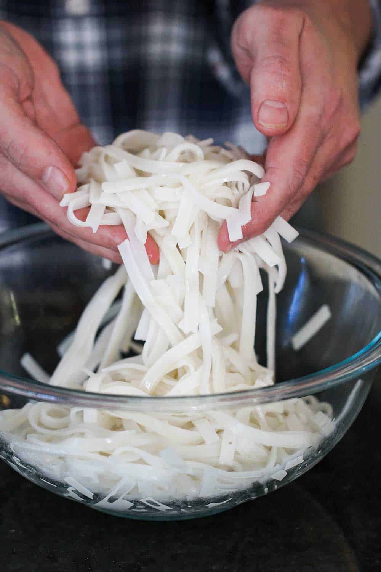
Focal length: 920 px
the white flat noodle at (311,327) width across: 0.8 cm
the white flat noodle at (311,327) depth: 50.0 cm
